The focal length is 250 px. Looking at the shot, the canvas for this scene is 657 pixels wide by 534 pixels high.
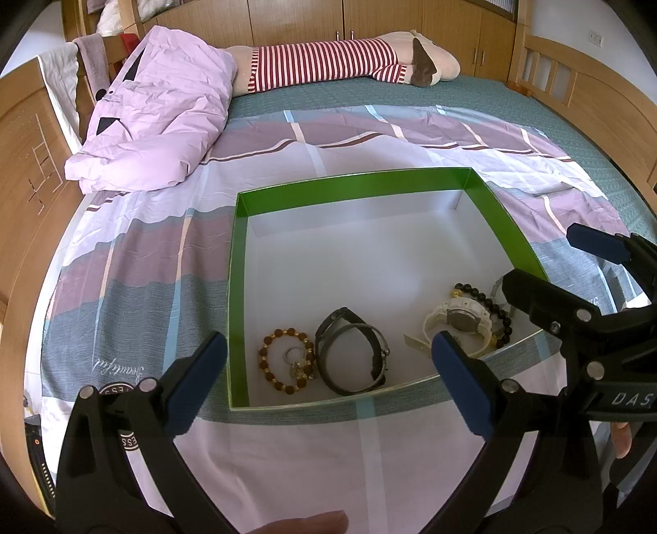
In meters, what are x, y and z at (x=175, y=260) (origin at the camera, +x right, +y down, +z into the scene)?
(-0.200, -0.001, 0.289)

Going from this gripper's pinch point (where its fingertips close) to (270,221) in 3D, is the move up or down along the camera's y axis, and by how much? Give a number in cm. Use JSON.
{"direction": "up", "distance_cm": 8.1}

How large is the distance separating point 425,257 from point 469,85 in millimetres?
1087

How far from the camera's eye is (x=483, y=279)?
0.829 feet

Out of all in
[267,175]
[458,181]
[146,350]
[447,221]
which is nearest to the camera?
[146,350]

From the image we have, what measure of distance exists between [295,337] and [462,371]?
18.0 centimetres

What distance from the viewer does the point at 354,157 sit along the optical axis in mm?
398

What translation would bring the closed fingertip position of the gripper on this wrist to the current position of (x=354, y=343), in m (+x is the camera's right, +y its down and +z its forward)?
(0.024, 0.041, 0.095)

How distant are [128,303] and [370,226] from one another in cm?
33.1

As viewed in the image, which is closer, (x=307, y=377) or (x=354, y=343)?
(x=307, y=377)

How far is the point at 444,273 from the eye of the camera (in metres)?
0.262

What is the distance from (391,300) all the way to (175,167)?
0.406 m

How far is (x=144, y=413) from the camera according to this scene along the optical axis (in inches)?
1.90

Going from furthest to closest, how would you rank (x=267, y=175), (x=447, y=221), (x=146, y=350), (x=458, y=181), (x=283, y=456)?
(x=267, y=175) → (x=447, y=221) → (x=458, y=181) → (x=146, y=350) → (x=283, y=456)

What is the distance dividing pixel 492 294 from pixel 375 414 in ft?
0.587

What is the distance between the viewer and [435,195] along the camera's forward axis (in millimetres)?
292

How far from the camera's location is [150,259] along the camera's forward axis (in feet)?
0.956

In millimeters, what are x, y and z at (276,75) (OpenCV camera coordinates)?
(-172, -619, 664)

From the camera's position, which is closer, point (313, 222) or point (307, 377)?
point (307, 377)

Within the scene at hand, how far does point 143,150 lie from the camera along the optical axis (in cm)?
33.4

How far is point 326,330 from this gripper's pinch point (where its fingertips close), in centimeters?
8.2

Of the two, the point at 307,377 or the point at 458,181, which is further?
the point at 458,181

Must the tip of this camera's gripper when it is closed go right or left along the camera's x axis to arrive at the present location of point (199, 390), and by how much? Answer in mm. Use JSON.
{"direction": "left", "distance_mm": 47}

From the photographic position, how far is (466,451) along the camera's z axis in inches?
6.02

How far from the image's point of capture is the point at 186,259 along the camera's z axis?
288 millimetres

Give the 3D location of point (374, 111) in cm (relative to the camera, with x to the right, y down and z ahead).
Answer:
(11.0, -35.4, 51.7)

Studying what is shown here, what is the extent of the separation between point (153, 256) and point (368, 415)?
33.1cm
